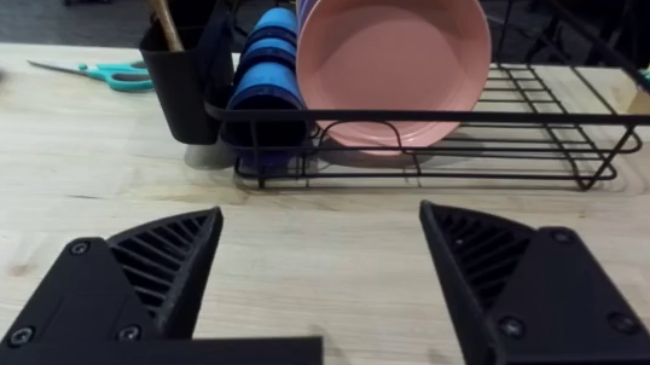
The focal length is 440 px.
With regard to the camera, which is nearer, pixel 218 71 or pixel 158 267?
pixel 158 267

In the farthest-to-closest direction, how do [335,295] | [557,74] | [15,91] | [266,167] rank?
[557,74] → [15,91] → [266,167] → [335,295]

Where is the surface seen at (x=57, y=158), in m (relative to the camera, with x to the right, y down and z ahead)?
(-0.276, -0.024, 0.450)

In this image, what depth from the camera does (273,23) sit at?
49.5 centimetres

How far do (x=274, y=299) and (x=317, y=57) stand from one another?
218 millimetres

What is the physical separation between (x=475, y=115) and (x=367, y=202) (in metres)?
0.124

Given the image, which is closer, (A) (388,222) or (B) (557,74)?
(A) (388,222)

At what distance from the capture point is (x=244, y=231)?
384 millimetres

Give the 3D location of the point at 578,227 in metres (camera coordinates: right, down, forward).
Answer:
(0.225, 0.040, 0.399)

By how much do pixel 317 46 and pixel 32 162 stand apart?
1.030 feet

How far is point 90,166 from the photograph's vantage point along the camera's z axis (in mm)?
443

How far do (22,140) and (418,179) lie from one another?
42.5cm

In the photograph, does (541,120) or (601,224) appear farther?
(601,224)

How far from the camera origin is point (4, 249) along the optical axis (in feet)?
1.182

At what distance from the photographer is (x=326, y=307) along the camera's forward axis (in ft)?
1.081

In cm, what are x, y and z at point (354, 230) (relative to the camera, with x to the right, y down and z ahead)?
(2.6, 4.2, 38.8)

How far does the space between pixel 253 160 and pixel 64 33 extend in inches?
125.68

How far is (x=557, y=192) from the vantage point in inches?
17.06

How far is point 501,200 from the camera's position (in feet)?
1.389

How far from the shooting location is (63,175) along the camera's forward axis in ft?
1.413

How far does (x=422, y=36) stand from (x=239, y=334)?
298mm

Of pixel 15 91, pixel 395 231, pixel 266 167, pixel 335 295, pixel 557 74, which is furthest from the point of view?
pixel 557 74

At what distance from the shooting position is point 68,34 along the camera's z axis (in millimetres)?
2911
